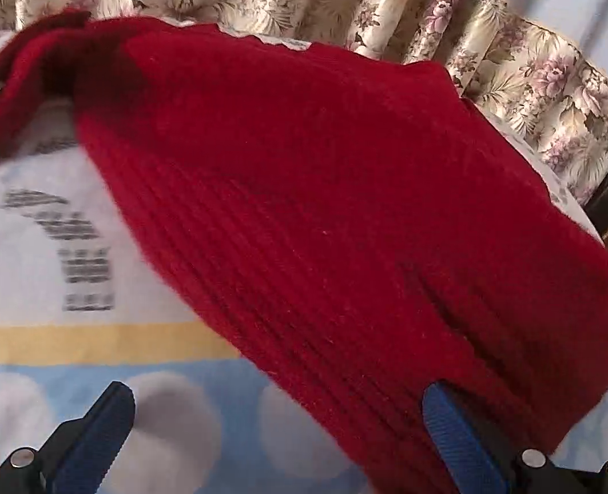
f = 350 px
more distant: the spot at pixel (361, 394) or the spot at pixel (491, 74):
the spot at pixel (491, 74)
the spot at pixel (46, 345) observed depth:
0.105 metres
the spot at pixel (143, 87) z distance from camera:
0.190 metres
the spot at pixel (8, 305) depth (from camera):
0.108 metres
the spot at pixel (267, 433) z-depth:
0.114 metres
the spot at pixel (56, 338) depth (from camera):
0.109 metres
Distance (the spot at pixel (56, 338), the spot at pixel (8, 305)):
0.030 metres
true distance the spot at pixel (143, 87) to the spot at pixel (361, 394):
0.210 metres
